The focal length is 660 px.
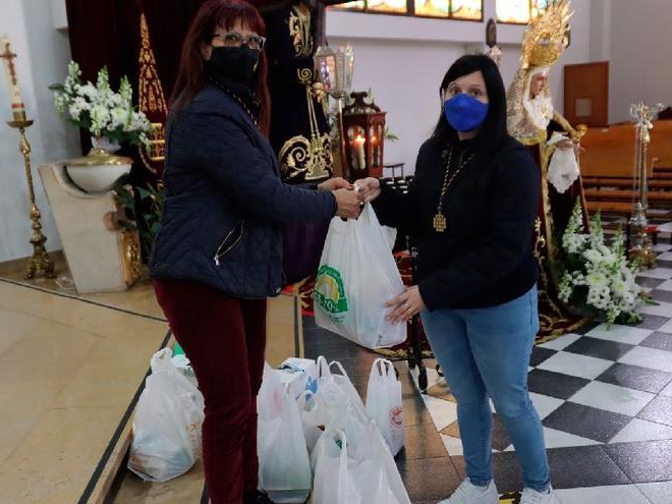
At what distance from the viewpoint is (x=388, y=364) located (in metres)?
2.38

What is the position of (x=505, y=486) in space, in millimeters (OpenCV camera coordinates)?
(576, 796, 2238)

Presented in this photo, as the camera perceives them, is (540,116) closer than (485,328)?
No

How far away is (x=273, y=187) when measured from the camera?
154cm

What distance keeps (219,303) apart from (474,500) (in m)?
1.02

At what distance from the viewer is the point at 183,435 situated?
7.11 feet

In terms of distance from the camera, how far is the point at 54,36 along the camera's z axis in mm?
5517

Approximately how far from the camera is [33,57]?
5.39 m

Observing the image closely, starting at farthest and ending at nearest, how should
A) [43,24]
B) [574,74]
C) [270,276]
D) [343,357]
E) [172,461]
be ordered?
[574,74] > [43,24] > [343,357] > [172,461] > [270,276]

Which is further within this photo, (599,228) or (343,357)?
(599,228)

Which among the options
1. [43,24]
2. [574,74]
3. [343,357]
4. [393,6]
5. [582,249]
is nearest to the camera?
[343,357]

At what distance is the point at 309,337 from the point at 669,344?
1.97m

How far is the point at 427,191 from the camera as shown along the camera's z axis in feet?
5.93

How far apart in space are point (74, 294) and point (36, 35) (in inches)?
96.7

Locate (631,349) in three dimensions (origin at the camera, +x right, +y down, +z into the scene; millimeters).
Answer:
(1581, 523, 3529)

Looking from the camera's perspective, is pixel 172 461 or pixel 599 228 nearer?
pixel 172 461

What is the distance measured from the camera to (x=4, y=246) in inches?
211

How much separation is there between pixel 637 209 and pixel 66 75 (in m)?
4.85

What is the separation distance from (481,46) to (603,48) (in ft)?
15.6

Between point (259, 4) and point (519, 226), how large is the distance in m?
3.06

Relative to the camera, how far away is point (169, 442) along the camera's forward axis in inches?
85.5

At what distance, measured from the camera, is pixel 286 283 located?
1.85 meters

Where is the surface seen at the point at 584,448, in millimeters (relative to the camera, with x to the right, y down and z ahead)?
(941, 743, 2493)
